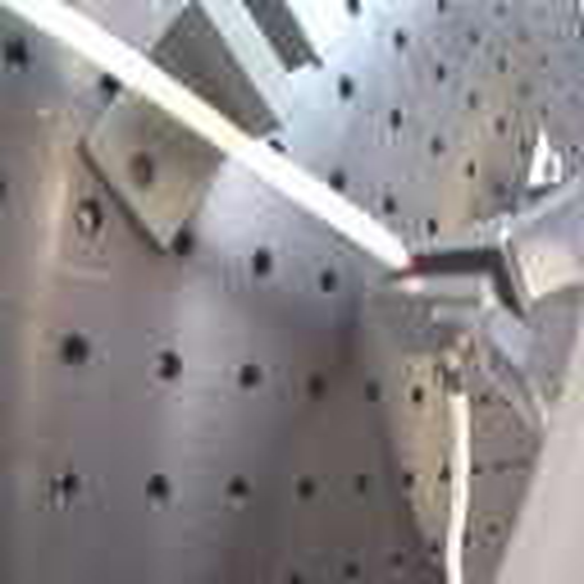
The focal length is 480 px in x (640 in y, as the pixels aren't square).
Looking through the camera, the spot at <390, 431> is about 17 centimetres away.
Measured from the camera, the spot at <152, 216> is 11 centimetres away.
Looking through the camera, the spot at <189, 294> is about 12 centimetres away.
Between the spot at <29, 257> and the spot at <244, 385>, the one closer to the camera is the spot at <29, 257>.
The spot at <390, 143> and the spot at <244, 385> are 8 centimetres apart.
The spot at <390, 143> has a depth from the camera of 17 centimetres.
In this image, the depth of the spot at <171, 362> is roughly 13 centimetres.
